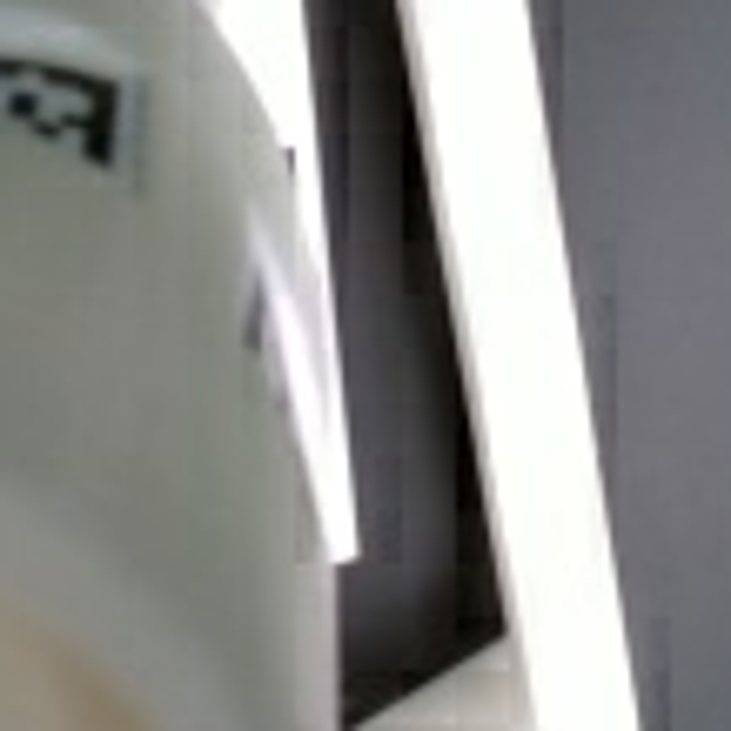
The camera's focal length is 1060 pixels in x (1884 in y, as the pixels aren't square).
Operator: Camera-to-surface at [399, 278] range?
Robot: approx. 23.5 cm
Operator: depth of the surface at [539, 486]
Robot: approx. 21.4 cm
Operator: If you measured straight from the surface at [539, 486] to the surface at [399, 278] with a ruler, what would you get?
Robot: approx. 4.3 cm
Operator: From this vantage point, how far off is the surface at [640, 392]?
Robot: approx. 24.6 cm
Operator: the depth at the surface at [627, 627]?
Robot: approx. 25.4 cm
